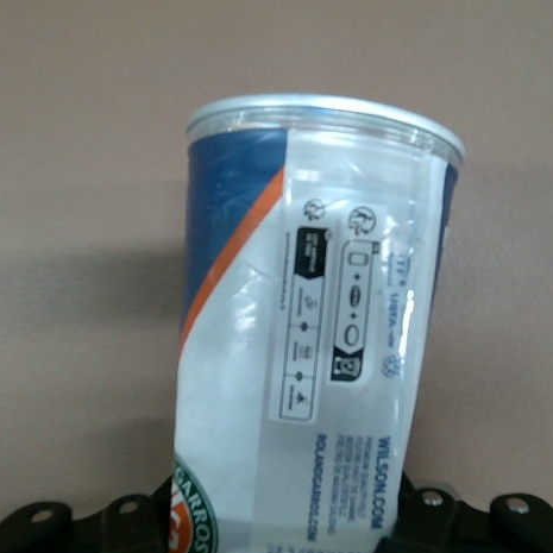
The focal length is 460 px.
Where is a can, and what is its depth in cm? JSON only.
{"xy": [319, 193], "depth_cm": 9.4}
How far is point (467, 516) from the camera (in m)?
0.11
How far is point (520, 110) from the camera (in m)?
0.18
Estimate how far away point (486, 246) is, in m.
0.18
